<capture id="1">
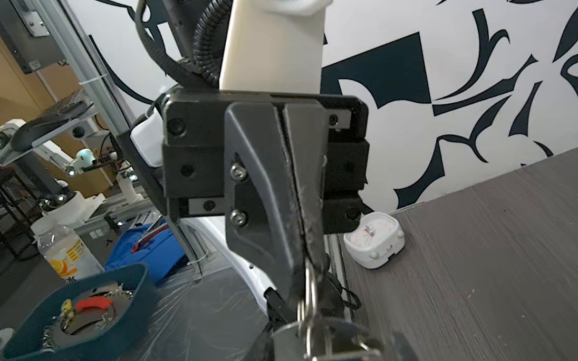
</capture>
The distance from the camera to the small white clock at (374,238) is 59.2 cm.
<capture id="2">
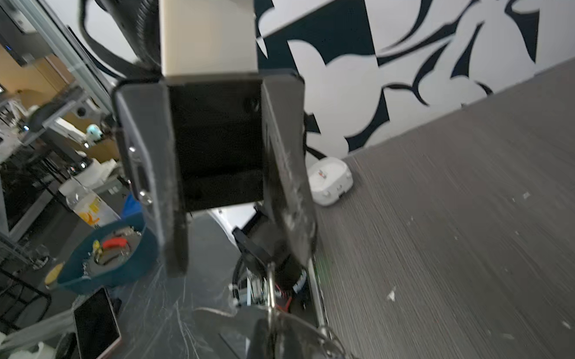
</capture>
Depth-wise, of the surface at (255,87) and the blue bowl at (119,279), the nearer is the surface at (255,87).
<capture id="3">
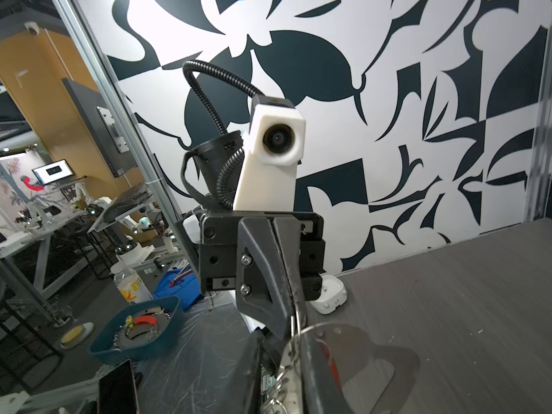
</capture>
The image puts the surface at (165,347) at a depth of 62.9 cm.
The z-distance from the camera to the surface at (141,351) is 61.3 cm.
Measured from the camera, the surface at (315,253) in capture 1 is 11.1 cm away.
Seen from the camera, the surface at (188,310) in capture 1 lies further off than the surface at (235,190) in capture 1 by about 53.9 cm.
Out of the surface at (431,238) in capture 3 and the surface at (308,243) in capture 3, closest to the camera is the surface at (308,243) in capture 3.
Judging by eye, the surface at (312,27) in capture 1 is 15.5 cm from the camera.
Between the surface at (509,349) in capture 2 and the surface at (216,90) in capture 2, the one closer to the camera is the surface at (216,90) in capture 2.
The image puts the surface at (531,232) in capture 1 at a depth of 52.5 cm.
